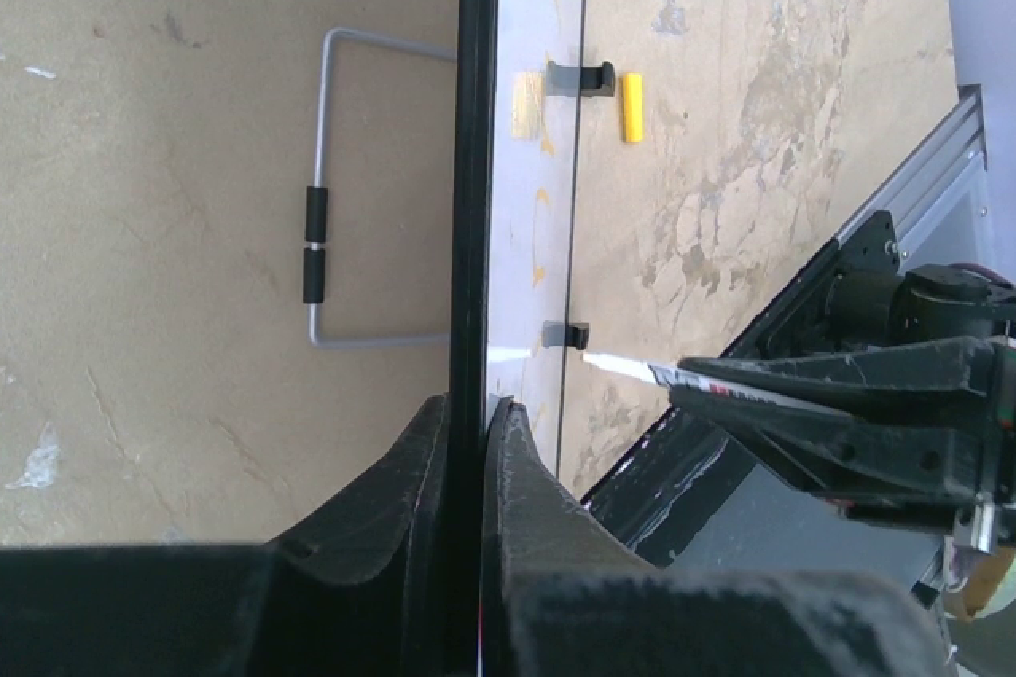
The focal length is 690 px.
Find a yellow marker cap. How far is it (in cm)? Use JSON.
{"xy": [631, 83], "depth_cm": 42.3}
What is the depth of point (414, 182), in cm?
35.9
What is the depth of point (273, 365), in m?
0.334
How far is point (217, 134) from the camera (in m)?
0.301
